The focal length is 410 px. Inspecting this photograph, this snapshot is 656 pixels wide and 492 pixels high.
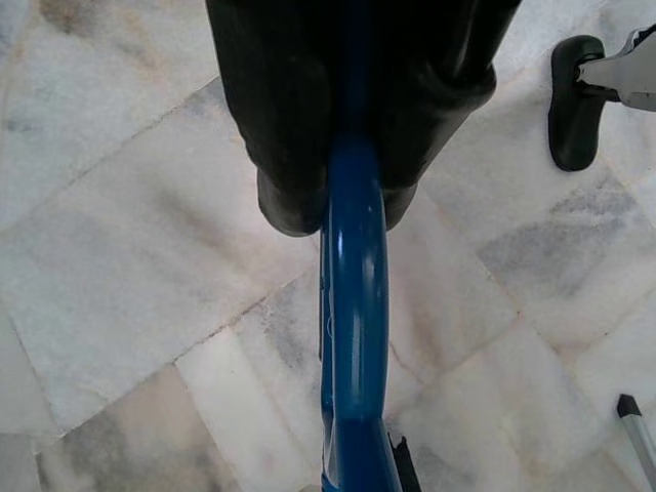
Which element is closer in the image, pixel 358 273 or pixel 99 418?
pixel 358 273

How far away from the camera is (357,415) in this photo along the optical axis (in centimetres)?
6.5

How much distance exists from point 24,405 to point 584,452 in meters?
0.922

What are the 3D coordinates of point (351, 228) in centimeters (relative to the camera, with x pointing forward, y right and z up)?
(6.3, 0.4, 0.3)

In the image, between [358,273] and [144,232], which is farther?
[144,232]

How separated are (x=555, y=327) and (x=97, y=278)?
2.392 feet

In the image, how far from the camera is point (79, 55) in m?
0.604

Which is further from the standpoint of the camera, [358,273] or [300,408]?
[300,408]

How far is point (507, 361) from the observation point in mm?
654

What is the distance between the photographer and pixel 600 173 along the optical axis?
0.626 metres

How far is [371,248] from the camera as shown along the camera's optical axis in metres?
0.064

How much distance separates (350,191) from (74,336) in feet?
2.374

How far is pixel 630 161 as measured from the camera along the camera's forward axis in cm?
62.4

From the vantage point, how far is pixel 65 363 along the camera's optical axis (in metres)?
0.648

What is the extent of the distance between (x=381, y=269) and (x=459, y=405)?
67.5 cm

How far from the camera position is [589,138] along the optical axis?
596 millimetres

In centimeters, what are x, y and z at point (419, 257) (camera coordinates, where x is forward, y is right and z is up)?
(63.5, 14.2, -1.2)

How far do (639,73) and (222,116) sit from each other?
1.745ft

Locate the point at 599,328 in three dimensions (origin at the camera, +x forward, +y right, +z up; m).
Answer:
(0.652, 0.436, -0.127)

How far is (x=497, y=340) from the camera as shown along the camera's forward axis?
2.136 ft

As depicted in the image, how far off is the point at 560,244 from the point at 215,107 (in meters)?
0.570
